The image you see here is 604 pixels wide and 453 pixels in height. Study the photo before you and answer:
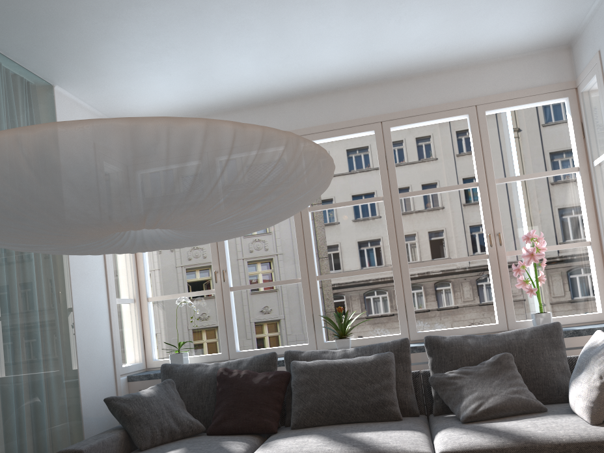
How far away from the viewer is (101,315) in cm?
396

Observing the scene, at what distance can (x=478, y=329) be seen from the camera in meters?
4.08

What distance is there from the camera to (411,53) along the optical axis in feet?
13.2

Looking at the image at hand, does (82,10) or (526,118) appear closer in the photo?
(82,10)

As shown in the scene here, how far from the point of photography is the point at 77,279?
3.73 meters

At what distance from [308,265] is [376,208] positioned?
184 feet

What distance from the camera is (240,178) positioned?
1.68 meters

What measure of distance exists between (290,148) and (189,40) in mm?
2073

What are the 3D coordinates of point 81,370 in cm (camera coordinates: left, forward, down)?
(141, 361, 92)

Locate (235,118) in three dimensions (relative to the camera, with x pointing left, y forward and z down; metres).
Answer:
(0.53, 4.62, -0.85)

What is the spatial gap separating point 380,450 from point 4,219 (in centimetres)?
194

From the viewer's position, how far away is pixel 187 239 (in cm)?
226

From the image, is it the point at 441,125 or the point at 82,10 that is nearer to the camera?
the point at 82,10

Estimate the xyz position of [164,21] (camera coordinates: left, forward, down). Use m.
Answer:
(0.76, 3.25, -1.12)

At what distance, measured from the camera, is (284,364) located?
157 inches

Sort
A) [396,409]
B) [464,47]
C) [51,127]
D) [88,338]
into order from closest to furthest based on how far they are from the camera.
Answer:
[51,127]
[396,409]
[88,338]
[464,47]

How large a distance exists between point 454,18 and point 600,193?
13.5 m

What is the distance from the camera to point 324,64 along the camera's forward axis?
4.05 m

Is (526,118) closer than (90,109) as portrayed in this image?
No

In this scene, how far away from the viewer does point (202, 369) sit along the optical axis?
3.78 metres

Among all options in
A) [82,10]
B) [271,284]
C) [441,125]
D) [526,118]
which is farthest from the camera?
[441,125]

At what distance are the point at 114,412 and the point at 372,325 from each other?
56.6 meters

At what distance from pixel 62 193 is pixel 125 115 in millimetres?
3137
